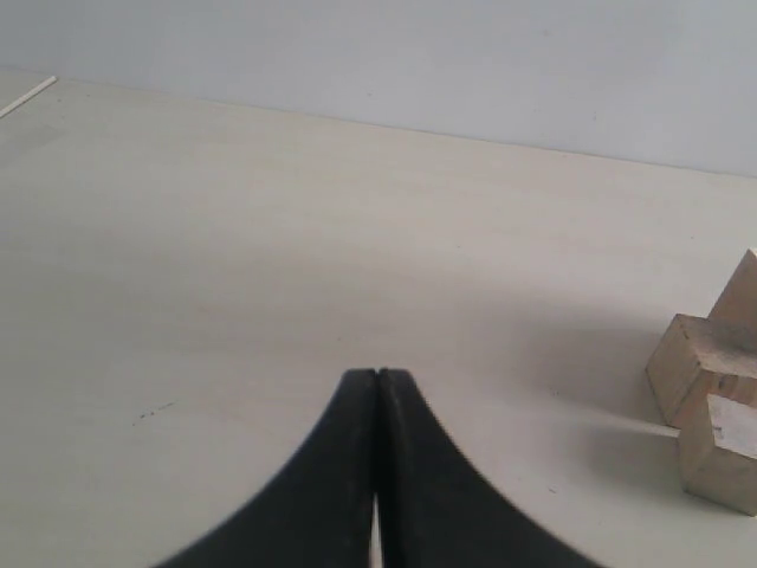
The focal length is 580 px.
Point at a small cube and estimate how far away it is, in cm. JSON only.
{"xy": [718, 438], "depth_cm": 29.8}
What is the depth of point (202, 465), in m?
0.298
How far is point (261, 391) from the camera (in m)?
0.340
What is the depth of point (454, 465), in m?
0.081
